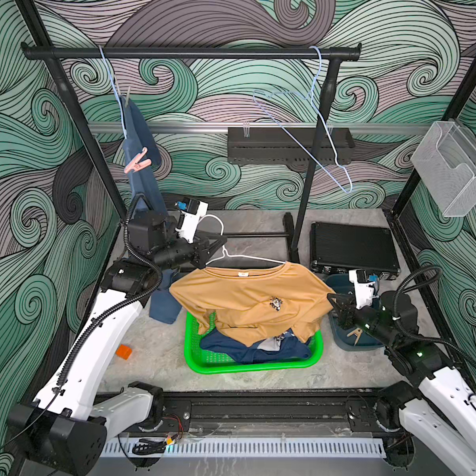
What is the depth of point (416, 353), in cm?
55.4
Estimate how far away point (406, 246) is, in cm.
117.9
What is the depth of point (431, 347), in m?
0.560
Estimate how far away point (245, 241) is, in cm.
113.4
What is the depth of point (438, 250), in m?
1.025
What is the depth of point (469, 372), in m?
0.868
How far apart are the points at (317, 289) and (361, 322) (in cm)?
13.6
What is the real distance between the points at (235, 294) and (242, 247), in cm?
35.2
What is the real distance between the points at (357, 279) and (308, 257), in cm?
41.0
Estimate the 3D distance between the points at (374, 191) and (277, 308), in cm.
72.3
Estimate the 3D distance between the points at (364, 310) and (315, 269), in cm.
34.9
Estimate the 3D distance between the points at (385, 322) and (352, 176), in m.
0.705
